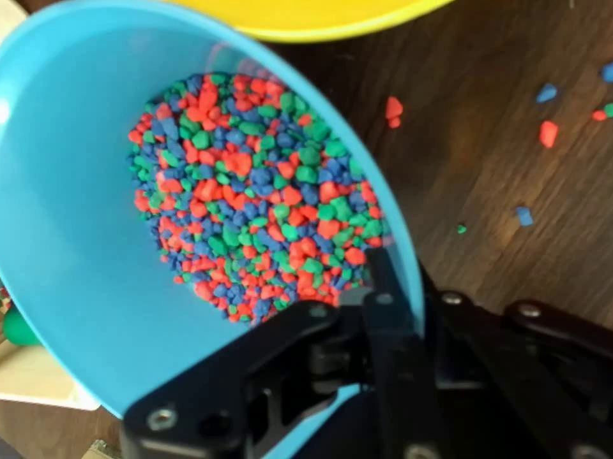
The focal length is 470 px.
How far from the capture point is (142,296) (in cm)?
22.9

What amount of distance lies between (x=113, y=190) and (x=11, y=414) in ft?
1.009

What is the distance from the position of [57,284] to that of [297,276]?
105mm

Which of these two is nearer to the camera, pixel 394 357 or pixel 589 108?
pixel 394 357

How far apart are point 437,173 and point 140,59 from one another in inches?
4.92

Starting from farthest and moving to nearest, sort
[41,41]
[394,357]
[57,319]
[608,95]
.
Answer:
1. [57,319]
2. [608,95]
3. [41,41]
4. [394,357]

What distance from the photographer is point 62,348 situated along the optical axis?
20.0 cm

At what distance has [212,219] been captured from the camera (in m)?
0.219

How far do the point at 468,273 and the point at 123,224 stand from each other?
0.166 meters

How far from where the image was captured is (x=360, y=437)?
82 mm

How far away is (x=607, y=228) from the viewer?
7.55 inches

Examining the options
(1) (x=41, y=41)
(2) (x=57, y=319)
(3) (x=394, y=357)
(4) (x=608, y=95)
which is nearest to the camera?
(3) (x=394, y=357)

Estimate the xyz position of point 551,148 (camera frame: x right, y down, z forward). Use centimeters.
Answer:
(9.5, -3.1, 18.3)

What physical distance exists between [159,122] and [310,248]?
8.5cm

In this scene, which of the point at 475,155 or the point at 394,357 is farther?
the point at 475,155

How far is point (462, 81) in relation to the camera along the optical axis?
7.11 inches

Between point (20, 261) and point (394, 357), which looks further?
point (20, 261)

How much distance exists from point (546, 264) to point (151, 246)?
0.613 feet

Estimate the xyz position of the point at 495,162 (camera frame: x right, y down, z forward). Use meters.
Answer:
(0.077, -0.027, 0.191)

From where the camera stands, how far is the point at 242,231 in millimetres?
214

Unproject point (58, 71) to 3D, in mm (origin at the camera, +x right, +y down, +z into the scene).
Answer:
(-83, -53, 157)

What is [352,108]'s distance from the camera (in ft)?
0.646

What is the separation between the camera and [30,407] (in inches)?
15.43
